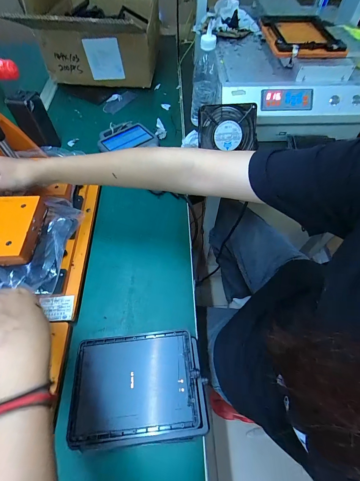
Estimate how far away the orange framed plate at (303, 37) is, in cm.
51.0
